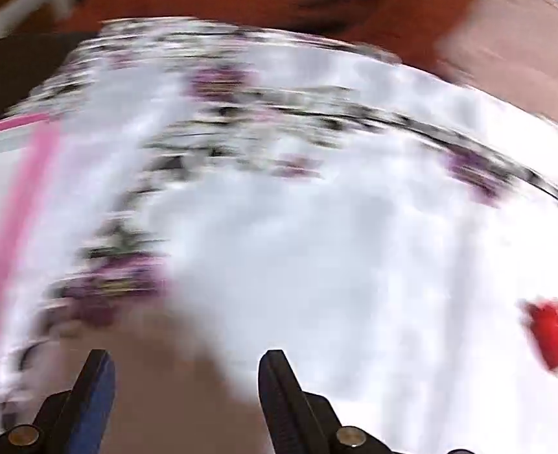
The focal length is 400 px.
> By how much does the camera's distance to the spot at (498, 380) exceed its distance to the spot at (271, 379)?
4.0in.
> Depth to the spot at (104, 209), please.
10.1in.
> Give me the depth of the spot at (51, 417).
2.9in.
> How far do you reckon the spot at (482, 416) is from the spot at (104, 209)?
10.9in.
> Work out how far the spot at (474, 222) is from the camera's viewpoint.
10.7in.
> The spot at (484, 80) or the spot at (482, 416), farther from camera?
The spot at (484, 80).
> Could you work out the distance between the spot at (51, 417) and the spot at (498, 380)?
9.2in.
